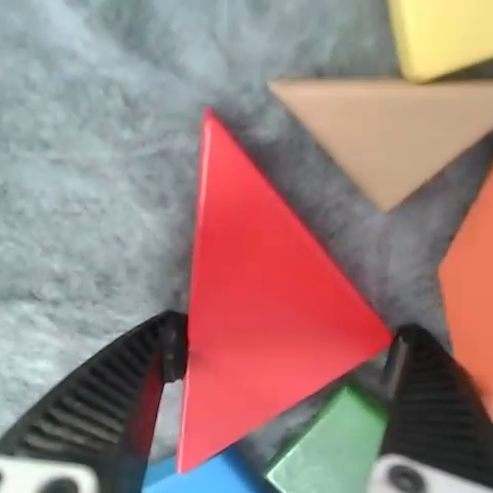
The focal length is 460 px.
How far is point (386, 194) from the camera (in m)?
0.094
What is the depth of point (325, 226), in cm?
10.4
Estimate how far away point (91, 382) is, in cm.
9.3
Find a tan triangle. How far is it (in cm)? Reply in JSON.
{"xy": [399, 127], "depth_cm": 8.7}
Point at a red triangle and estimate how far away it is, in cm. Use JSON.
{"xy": [265, 309], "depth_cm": 10.8}
